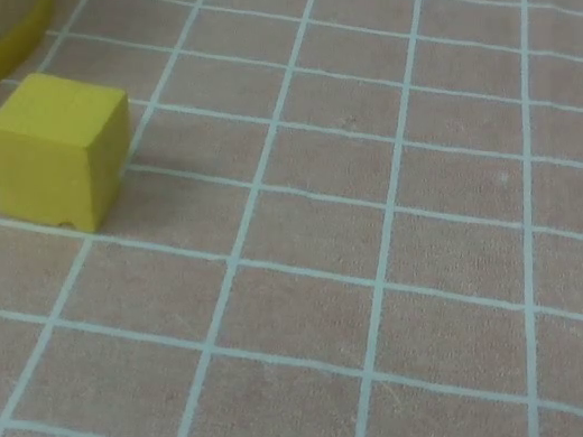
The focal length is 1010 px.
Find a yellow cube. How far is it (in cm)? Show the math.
Pixel: (56, 133)
Edges: (40, 223), (69, 80)
Size in pixels = √((69 - 40)² + (223 - 80)²) = 146 px
Physical size ≈ 4.8 cm
Depth = focal length · physical size / size in pixels = 1010 · 4.8 / 146 = 33.2 cm
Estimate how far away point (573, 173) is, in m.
0.378
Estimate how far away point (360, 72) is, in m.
0.421
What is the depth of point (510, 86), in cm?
42.0
